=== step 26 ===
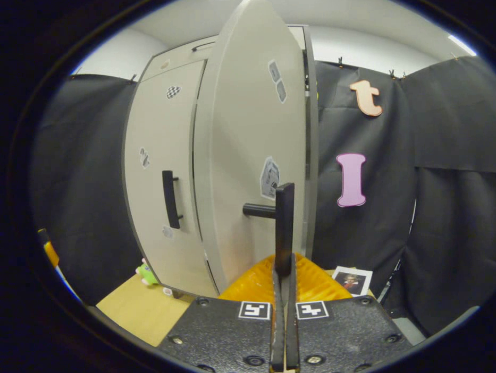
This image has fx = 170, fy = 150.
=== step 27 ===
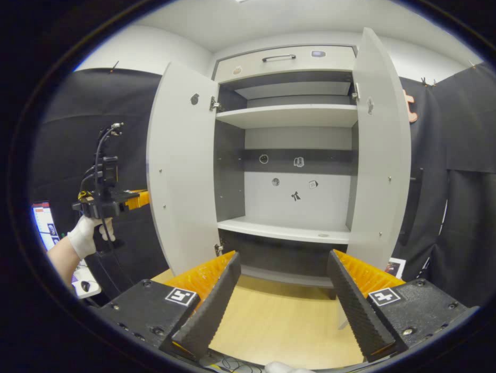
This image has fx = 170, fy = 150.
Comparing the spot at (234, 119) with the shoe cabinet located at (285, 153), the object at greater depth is the shoe cabinet located at (285, 153).
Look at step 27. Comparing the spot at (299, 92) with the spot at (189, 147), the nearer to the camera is the spot at (189, 147).
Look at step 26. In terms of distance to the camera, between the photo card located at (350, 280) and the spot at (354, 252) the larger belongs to the spot at (354, 252).
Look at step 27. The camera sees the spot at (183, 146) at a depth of nineteen centimetres.
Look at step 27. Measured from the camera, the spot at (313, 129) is twenty-nine centimetres away.
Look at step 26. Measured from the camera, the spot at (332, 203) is thirty centimetres away.
